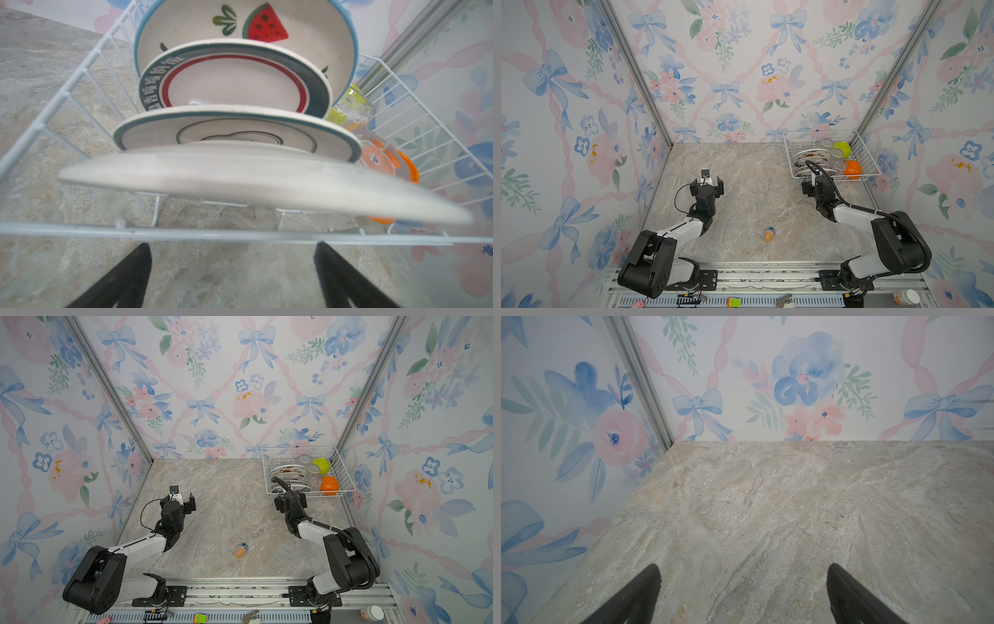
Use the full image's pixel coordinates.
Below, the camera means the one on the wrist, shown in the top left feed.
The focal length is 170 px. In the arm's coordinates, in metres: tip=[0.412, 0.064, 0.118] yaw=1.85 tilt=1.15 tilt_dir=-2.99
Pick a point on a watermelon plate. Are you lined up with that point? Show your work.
Watermelon plate: pixel (240, 21)
Where the gripper would land if lowered straight down: (202, 274)
Offset right in the picture ≈ -0.009 m (as if seen from straight overhead; perspective puts the point's pixel right of the landing spot)
Offset up in the picture ≈ 0.138 m
Picture right, in the arm's axes = (cos(yaw), sin(yaw)) = (cos(1.85), sin(1.85)) = (-0.276, 0.961)
Picture up, in the arm's axes = (-sin(yaw), cos(yaw)) = (-0.961, -0.276)
Move = offset right × picture right + offset up × picture up = -0.009 × (-0.276, 0.961) + 0.138 × (-0.961, -0.276) = (-0.130, -0.047) m
Goal = tip + move = (0.412, 0.064) + (-0.130, -0.047) = (0.282, 0.017) m
Length of the move = √((-0.130)² + (-0.047)²) = 0.138 m
Lined up (within 0.02 m)? 0.138 ≥ 0.02, so no
